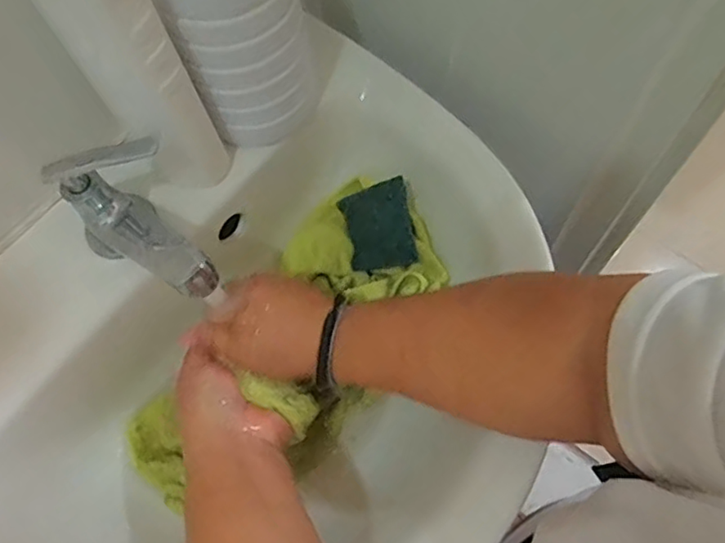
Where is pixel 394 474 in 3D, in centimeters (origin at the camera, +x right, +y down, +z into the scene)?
(2.3, 14.8, 43.8)

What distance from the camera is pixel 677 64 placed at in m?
0.404

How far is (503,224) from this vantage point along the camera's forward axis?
448mm

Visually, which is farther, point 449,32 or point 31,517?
point 449,32

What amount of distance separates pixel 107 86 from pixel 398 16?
0.257 metres

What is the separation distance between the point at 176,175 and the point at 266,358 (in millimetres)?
154

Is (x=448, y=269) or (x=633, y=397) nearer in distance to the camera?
(x=633, y=397)

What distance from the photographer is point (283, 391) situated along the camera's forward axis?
1.306ft

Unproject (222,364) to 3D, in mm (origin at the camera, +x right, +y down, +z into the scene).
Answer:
(-93, 62, 399)

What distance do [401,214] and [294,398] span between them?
167 mm

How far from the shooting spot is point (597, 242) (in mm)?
572

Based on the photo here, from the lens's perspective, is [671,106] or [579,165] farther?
[579,165]

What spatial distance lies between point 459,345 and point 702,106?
10.96 inches

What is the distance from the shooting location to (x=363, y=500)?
432 millimetres

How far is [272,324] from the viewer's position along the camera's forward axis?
392mm

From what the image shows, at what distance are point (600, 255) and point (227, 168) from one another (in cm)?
37.0

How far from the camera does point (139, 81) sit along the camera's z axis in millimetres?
349

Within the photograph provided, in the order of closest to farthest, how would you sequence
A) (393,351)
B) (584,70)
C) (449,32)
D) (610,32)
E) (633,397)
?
(633,397) → (393,351) → (610,32) → (584,70) → (449,32)

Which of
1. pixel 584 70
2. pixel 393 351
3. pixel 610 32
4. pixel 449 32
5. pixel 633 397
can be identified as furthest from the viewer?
pixel 449 32

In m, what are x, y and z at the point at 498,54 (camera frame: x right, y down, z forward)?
(0.108, -0.172, 0.470)

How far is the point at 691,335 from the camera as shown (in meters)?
0.236

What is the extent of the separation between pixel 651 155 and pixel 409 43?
225 millimetres

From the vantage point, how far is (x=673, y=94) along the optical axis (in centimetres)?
42.8
